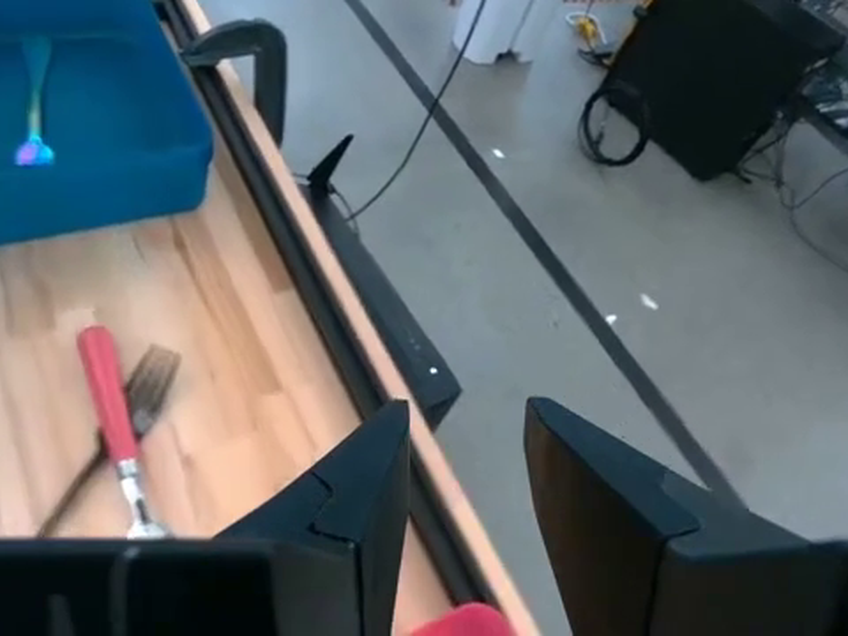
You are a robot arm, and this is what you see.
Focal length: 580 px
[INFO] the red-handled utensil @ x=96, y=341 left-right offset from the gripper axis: 21.3 centimeters left
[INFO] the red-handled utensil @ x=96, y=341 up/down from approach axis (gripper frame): 8.1 centimeters down
